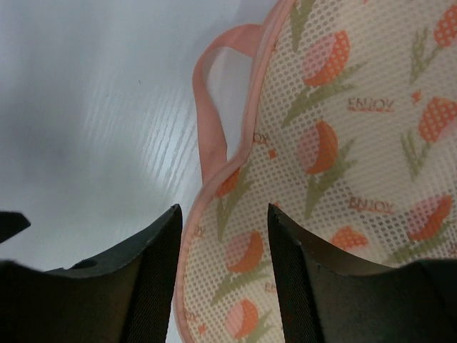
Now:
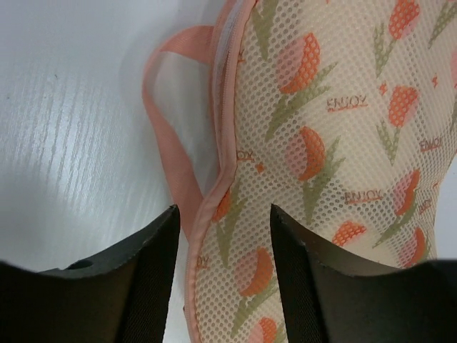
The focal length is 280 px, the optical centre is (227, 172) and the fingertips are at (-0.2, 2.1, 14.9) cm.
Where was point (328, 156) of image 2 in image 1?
[340, 155]
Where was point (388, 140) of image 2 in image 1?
[413, 153]
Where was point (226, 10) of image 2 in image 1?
[273, 10]
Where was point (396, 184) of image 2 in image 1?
[415, 204]
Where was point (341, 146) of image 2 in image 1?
[356, 148]
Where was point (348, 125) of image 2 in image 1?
[367, 128]
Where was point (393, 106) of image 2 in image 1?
[427, 118]
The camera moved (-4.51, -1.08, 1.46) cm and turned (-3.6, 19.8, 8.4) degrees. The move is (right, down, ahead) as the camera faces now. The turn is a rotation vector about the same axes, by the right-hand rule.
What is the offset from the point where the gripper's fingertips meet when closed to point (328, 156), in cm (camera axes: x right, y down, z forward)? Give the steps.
Same point in image 1: (340, 155)
Lens distortion: small
With the camera's turn undone = (340, 155) rotated by (3.6, -19.8, -8.4) degrees = (234, 130)
Shift in x = 234 − 328 = -94 px
Pixels from centre = 234 − 227 = 7 px
Depth = (focal length × move right − pixels from centre × move ahead) ÷ shift = (280 × (-4.51) − 7 × 1.46) ÷ (-94) = (-1262.8 − 10.22) ÷ (-94) = -1273.02 ÷ (-94) = 13.5 cm
Right of the camera = (x − centre x) × depth ÷ focal length = (328 − 227) × 13.5 ÷ 280 = 4.9 cm
Down from the camera = (y − centre y) × depth ÷ focal length = (156 − 172) × 13.5 ÷ 280 = -0.8 cm
Offset = (right, down, depth) − fingertips = (4.9, -0.8, 13.5) − (-0.2, 2.1, 14.9) = (5.1, -2.9, -1.4) cm
Between the fingers? no
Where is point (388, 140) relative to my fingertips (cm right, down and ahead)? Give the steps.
Same point in image 1: (413, 153)
Lens distortion: small
With the camera's turn undone = (413, 153) rotated by (3.6, -19.8, -8.4) degrees = (292, 122)
Shift in x = 292 − 388 = -96 px
Pixels from centre = 292 − 227 = 65 px
Depth = (focal length × move right − pixels from centre × move ahead) ÷ shift = (280 × (-4.51) − 65 × 1.46) ÷ (-96) = (-1262.8 − 94.9) ÷ (-96) = -1357.7 ÷ (-96) = 14.1 cm
Right of the camera = (x − centre x) × depth ÷ focal length = (388 − 227) × 14.1 ÷ 280 = 8.1 cm
Down from the camera = (y − centre y) × depth ÷ focal length = (140 − 172) × 14.1 ÷ 280 = -1.6 cm
Offset = (right, down, depth) − fingertips = (8.1, -1.6, 14.1) − (-0.2, 2.1, 14.9) = (8.3, -3.7, -0.8) cm
Between the fingers? no
